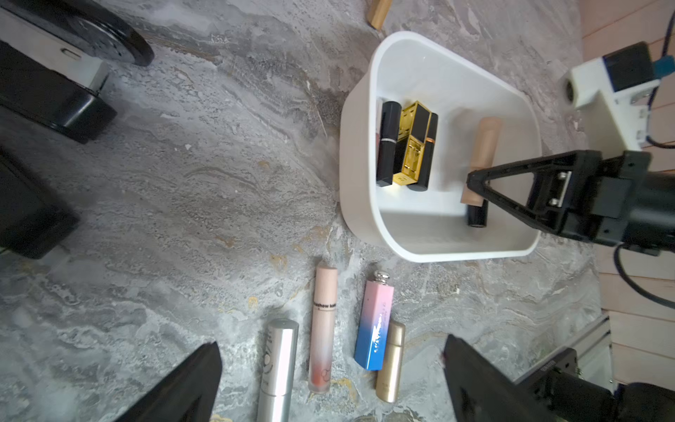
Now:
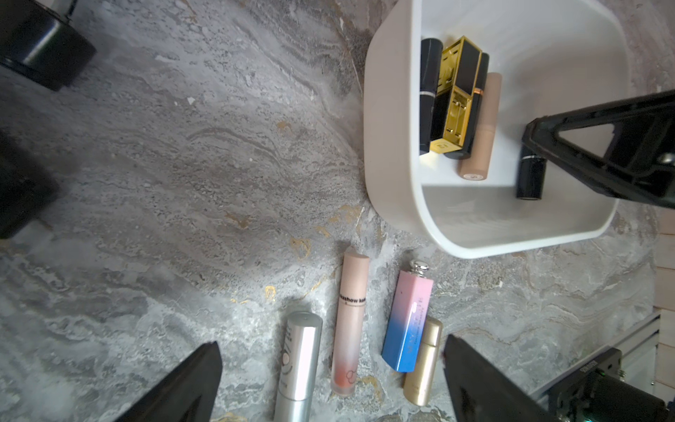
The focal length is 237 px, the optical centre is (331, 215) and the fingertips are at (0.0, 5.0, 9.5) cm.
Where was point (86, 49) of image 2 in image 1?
[109, 113]
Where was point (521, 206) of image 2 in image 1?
[471, 231]
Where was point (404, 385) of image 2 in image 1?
[376, 386]
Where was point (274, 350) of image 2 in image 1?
[257, 355]
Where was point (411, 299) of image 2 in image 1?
[375, 304]
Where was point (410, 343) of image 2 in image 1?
[377, 343]
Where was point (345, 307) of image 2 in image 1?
[318, 312]
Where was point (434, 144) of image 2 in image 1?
[395, 177]
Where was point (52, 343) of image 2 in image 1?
[62, 351]
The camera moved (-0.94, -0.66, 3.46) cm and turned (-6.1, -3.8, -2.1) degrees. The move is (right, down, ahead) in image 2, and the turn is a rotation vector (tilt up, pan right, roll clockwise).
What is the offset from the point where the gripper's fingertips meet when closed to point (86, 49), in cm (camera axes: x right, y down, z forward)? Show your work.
Same point in image 1: (109, 113)
Lens distortion: small
Without the rotation = (109, 113) rotated by (6.1, 3.8, 2.1) degrees = (130, 81)
Shift in x = 130 - 86 = 44 px
Pixels from centre = 130 - 331 = -201 px
Depth = (focal length * move right - pixels from centre * move ahead) / shift = (237 * (-0.94) - (-201) * 3.46) / 44 = (-222.78 - (-695.46)) / 44 = 472.68 / 44 = 10.7 cm
Right of the camera: about -11.1 cm
Down from the camera: about -7.1 cm
Offset = (right, down, depth) - fingertips = (-11.1, -7.1, 10.7) - (0.0, 5.0, 9.5) = (-11.1, -12.1, 1.2) cm
Would closing now pinch that exact spot? no
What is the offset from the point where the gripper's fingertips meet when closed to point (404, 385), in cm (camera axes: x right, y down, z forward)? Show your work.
Same point in image 1: (376, 386)
Lens distortion: small
Without the rotation = (376, 386) rotated by (6.1, 3.8, 2.1) degrees = (383, 354)
Shift in y = 354 - 385 = -31 px
Pixels from centre = 354 - 215 = 139 px
Depth = (focal length * move down - pixels from centre * move ahead) / shift = (237 * (-0.66) - 139 * 3.46) / (-31) = (-156.42 - 480.94) / (-31) = -637.36 / (-31) = 20.6 cm
Right of the camera: about 6.3 cm
Down from the camera: about 13.9 cm
Offset = (right, down, depth) - fingertips = (6.3, 13.9, 20.6) - (0.0, 5.0, 9.5) = (6.3, 8.9, 11.1) cm
Would closing now pinch that exact spot? no
